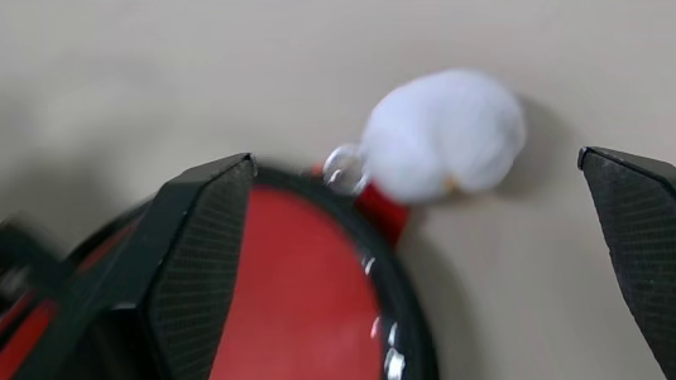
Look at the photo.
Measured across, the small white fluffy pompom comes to 0.052 m.
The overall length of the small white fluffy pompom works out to 0.074 m.
